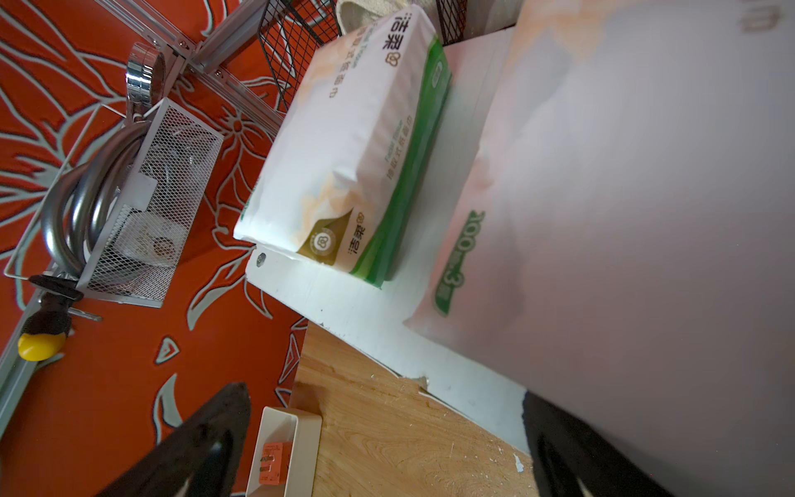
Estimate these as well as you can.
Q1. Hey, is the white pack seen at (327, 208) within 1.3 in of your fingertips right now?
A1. no

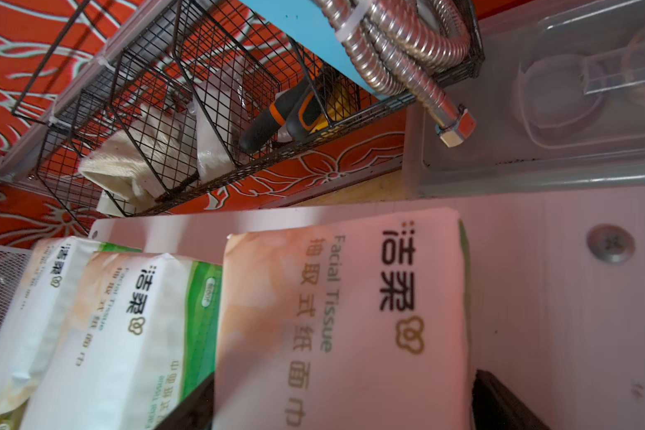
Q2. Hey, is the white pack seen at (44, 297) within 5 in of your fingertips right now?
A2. no

